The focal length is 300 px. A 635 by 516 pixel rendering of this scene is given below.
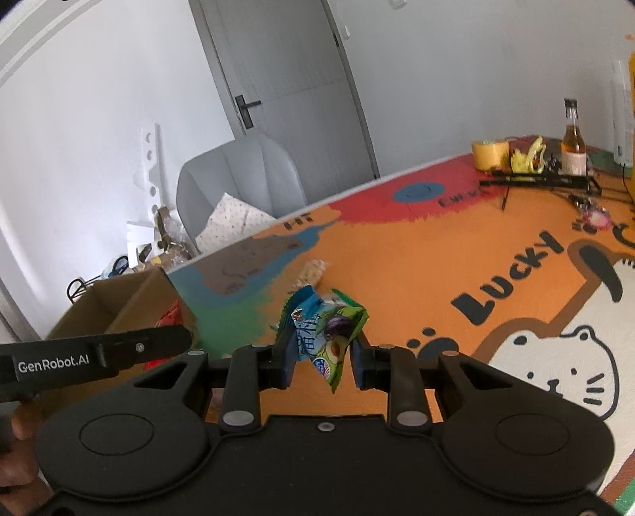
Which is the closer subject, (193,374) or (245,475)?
(245,475)

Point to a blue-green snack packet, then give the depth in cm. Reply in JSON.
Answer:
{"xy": [326, 334], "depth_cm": 13.5}

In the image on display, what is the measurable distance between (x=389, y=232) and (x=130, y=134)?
192.4 centimetres

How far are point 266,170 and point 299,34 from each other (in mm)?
1257

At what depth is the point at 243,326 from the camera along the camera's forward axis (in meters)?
0.326

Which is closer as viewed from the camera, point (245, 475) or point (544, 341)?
point (245, 475)

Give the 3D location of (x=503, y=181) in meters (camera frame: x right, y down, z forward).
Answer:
(0.293, -0.134, 0.417)

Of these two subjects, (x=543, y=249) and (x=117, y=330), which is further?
(x=543, y=249)

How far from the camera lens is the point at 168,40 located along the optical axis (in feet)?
4.292

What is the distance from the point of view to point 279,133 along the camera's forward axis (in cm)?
182.3

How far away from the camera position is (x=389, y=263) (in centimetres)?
34.7

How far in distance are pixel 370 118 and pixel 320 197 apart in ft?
2.204

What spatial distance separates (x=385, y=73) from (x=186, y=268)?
1.480 m

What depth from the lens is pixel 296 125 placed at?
72.17 inches

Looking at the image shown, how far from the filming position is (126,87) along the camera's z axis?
135.3 cm

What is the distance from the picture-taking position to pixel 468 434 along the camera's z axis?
0.049 metres

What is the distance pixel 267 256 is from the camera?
0.456 m

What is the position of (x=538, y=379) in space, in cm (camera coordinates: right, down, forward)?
(15.4, 8.5, 16.3)
